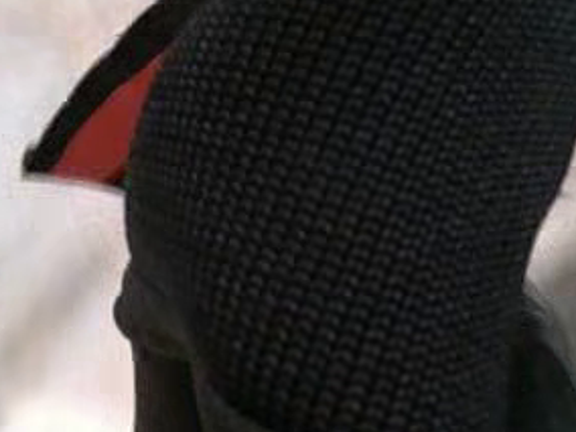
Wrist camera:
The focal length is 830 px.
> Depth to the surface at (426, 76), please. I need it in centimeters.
It's about 6.0 centimeters away.
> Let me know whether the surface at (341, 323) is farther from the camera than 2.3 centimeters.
Yes.
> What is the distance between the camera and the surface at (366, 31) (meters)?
That's 0.059 meters.
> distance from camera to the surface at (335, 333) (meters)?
About 0.055 meters from the camera.
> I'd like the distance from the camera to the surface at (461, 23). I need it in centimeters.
6.0 centimeters or so.
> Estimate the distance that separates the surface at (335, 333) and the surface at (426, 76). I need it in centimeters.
My estimate is 2.0 centimeters.
